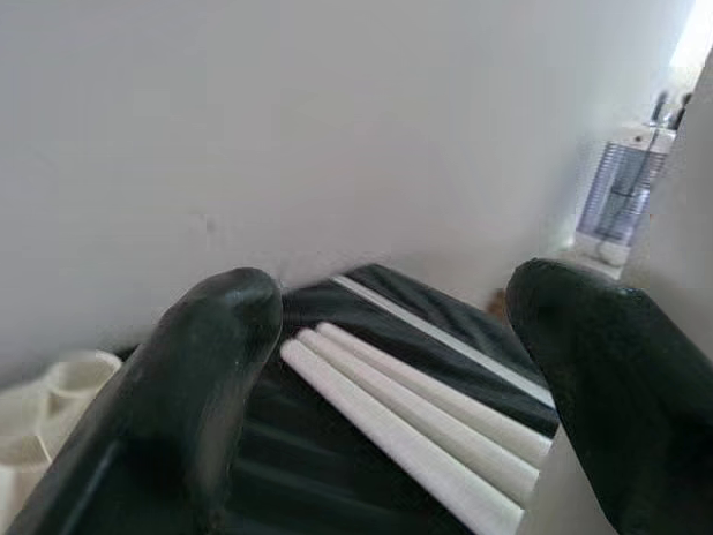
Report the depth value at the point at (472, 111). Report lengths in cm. approx. 82.3 cm
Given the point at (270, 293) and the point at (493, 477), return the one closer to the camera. the point at (270, 293)
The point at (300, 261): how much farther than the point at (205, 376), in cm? approx. 62.9 cm
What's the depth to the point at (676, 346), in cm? approx. 6.6 cm
